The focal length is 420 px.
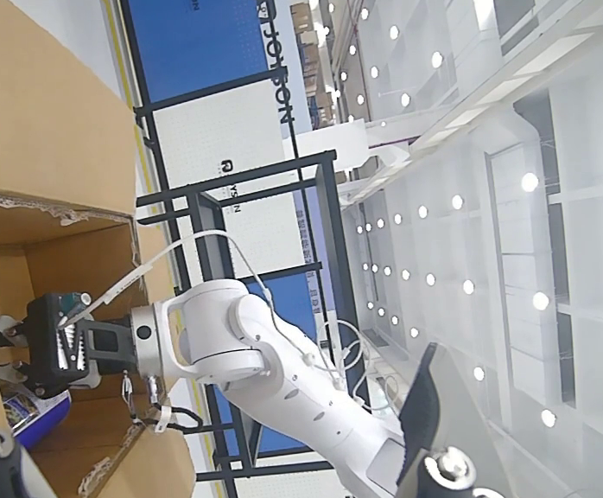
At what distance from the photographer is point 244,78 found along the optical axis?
3.249 meters

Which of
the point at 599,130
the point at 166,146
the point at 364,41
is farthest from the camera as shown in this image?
the point at 364,41

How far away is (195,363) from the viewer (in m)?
0.388

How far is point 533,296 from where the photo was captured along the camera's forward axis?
15.840ft

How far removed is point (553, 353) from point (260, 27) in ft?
14.009

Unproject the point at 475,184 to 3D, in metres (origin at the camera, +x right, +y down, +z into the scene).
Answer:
(1.978, -0.710, 5.349)

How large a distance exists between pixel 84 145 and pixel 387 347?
6.486m

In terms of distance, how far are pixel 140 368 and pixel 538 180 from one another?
5.030 metres

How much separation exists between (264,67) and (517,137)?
2884 mm

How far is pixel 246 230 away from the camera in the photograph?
10.701ft

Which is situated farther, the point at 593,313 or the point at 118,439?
the point at 593,313

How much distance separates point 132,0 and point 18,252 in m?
3.410

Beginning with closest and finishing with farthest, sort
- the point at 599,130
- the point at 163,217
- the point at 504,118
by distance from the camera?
the point at 163,217 < the point at 599,130 < the point at 504,118

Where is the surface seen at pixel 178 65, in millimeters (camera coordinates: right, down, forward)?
(-915, -1360, 3227)

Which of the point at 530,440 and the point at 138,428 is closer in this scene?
the point at 138,428

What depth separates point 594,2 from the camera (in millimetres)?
3735

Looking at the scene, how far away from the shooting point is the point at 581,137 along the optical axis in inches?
170.95

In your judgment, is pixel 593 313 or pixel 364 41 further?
pixel 364 41

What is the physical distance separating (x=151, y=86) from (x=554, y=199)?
12.959ft

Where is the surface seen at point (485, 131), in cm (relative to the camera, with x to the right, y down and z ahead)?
(195.2, -123.0, 510.9)

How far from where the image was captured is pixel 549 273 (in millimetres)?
4680

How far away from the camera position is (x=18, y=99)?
264 mm

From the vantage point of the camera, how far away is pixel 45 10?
82.39 inches
